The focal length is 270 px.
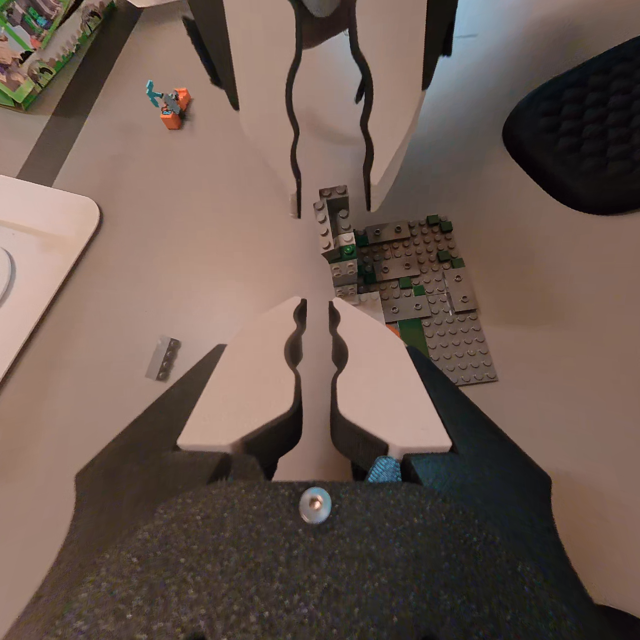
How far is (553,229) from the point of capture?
0.669ft

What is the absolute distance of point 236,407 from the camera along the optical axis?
7.2 cm

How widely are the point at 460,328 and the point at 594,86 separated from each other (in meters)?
0.224

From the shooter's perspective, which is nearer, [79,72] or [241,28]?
[241,28]

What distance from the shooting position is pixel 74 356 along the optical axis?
0.215 metres

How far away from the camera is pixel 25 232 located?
251 millimetres

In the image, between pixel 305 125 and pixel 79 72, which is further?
pixel 79 72

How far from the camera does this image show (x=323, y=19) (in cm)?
13.5

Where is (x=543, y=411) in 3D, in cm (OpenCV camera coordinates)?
(14.3, 5.8, 17.1)

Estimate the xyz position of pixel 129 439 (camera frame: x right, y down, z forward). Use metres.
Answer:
(-0.045, 0.028, 0.063)

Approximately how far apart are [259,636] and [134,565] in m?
0.022

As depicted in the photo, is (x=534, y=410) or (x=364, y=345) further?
(x=534, y=410)

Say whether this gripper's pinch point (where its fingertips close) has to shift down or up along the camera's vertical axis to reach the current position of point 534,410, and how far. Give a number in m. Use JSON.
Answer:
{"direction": "down", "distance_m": 0.067}

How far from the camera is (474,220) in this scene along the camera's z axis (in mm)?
213

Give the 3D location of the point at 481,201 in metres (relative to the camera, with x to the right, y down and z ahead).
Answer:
(0.130, -0.096, 0.217)

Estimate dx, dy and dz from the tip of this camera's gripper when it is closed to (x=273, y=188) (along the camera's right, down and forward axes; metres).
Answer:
(-0.040, -0.110, 0.098)

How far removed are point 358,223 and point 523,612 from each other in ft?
0.727

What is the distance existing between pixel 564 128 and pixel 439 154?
0.088 metres

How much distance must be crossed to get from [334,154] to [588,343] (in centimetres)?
24.6

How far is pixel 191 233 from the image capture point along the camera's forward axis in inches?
9.33

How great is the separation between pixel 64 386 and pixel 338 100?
34.8cm

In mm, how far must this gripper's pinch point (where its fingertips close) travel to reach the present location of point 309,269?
79

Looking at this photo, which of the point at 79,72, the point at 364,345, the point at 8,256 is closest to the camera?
the point at 364,345

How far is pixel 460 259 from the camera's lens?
0.669 ft

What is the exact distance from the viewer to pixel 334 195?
154 mm

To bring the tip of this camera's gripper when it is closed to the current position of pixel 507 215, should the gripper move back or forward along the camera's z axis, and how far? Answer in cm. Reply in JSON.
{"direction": "forward", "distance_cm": 6.8}

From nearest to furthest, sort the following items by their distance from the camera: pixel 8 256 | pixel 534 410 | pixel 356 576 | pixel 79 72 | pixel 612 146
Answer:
pixel 356 576 < pixel 534 410 < pixel 612 146 < pixel 8 256 < pixel 79 72
